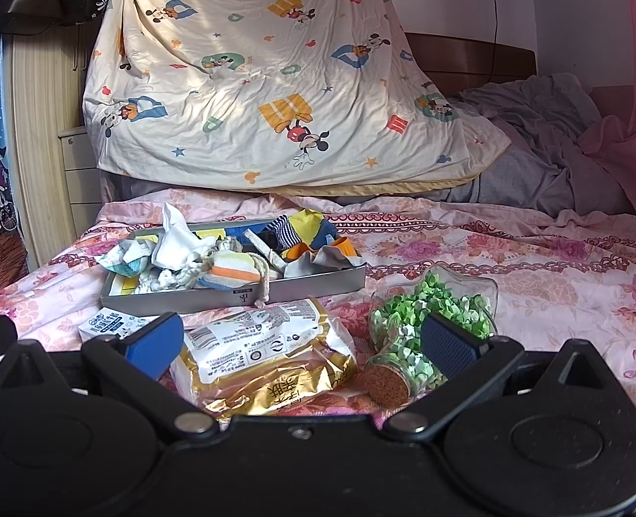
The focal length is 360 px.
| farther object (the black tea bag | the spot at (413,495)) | No black tea bag visible. |
| can see the gold snack bag | Yes. |
